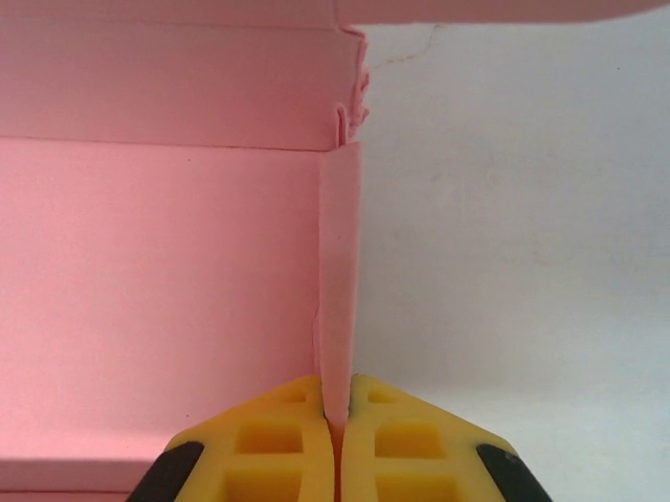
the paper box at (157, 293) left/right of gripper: left
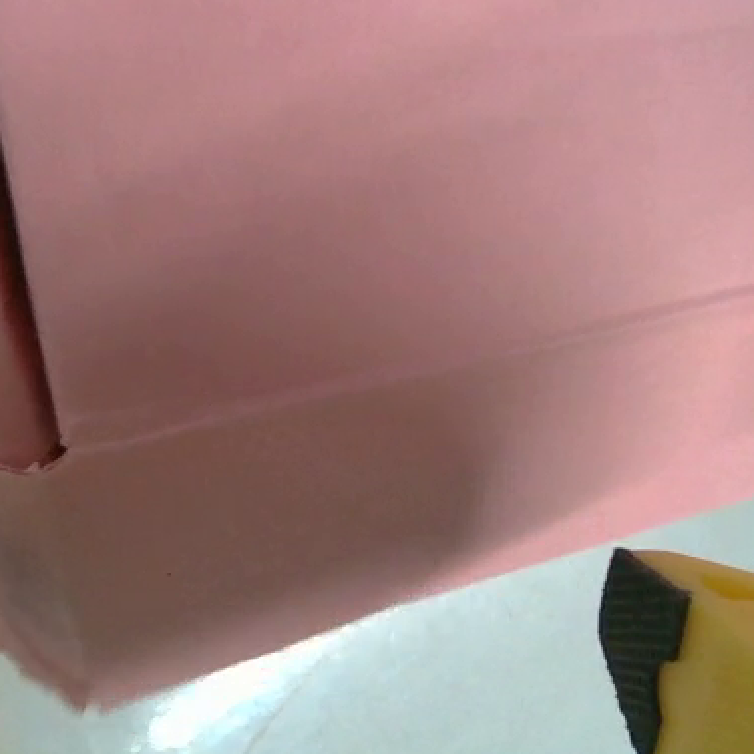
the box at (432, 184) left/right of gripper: right
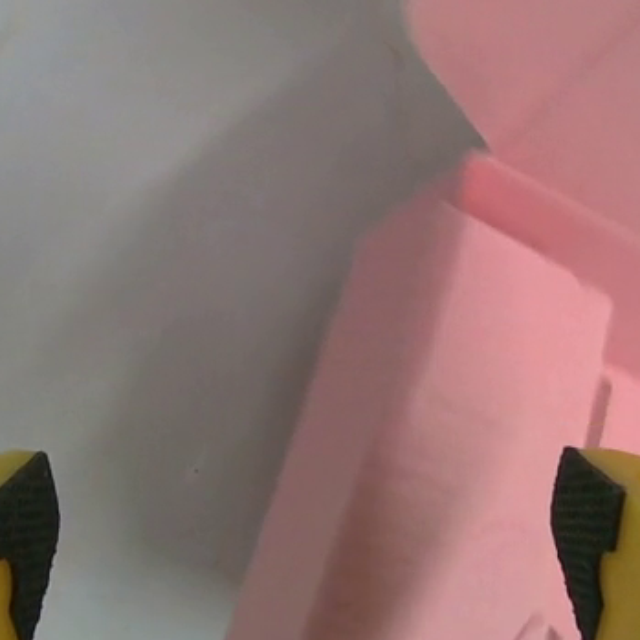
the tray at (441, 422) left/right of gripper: right
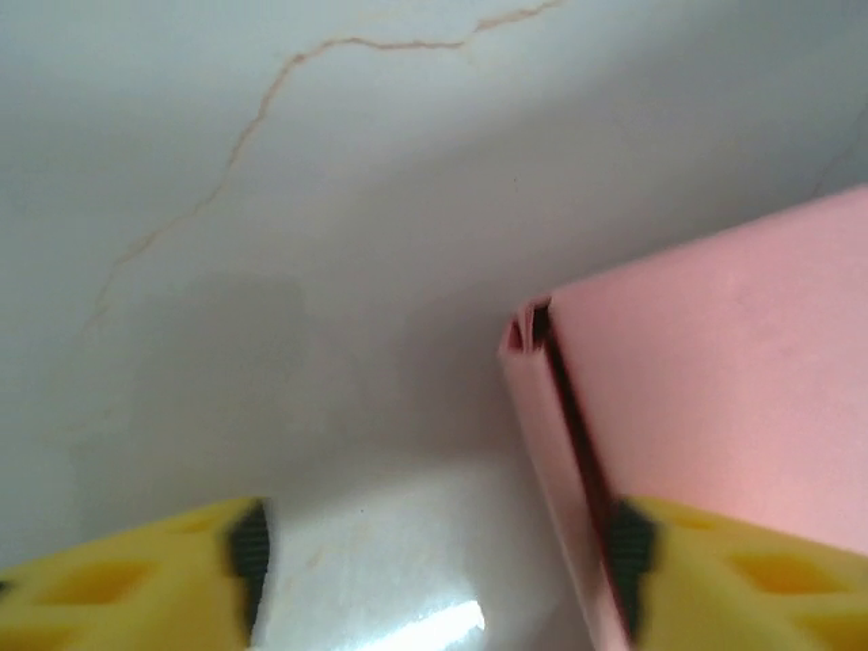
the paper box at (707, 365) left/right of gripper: right
